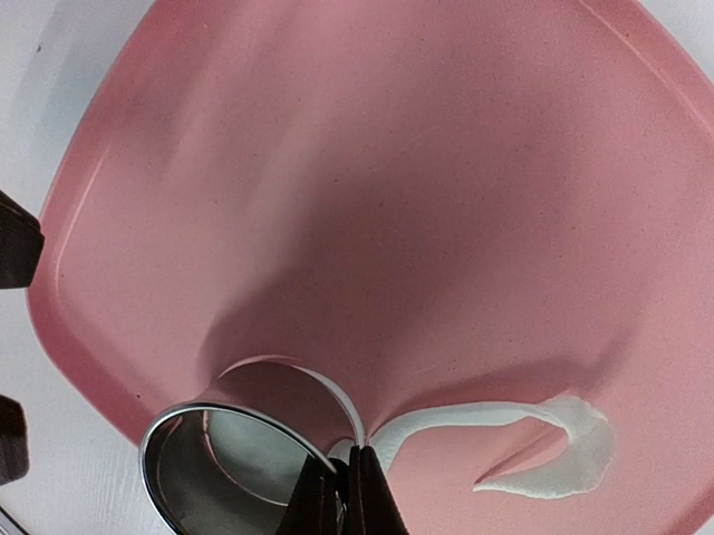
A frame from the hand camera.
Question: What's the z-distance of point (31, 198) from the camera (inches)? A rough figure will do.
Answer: Maybe 5 inches.

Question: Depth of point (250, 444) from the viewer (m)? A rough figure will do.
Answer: Point (250, 444) sits about 0.11 metres away.

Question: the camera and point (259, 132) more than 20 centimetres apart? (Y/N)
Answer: N

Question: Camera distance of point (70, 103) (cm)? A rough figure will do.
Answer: Roughly 11 centimetres from the viewpoint.

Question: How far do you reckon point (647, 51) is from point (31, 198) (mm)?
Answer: Roughly 235 millimetres.

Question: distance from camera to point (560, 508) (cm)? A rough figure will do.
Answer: About 12 centimetres.

